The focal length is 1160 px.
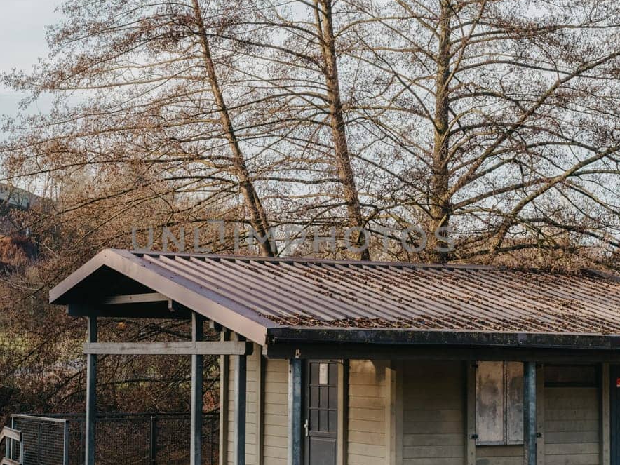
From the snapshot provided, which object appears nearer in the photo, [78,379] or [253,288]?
[253,288]

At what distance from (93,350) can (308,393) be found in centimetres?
277

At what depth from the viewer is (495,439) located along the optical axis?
13.3 meters

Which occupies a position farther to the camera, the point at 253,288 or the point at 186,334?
the point at 186,334

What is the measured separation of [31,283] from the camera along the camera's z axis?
20573mm

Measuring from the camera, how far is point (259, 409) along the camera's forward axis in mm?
15001

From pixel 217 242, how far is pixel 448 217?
3981 millimetres

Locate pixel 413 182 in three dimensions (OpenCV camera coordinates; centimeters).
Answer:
(167, -81, 1874)

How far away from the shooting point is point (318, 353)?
36.6 feet

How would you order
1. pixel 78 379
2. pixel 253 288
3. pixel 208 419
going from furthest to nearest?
pixel 78 379 → pixel 208 419 → pixel 253 288

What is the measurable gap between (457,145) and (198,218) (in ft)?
15.1

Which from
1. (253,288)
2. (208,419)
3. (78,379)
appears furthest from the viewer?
(78,379)

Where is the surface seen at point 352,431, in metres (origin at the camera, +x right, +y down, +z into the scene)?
(0.49, 2.30, 13.39)

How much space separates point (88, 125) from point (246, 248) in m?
3.47

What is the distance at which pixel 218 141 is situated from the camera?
20.1 metres

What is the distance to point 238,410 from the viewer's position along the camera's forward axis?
39.3 feet

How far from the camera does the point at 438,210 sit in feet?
63.5

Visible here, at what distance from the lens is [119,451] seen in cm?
2037

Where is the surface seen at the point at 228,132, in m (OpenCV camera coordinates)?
(-1.37, -1.69, 19.64)

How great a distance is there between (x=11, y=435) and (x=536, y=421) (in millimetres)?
6825

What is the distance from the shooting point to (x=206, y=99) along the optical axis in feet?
66.4

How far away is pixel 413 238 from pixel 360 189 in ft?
4.23

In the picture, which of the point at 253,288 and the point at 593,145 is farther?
the point at 593,145
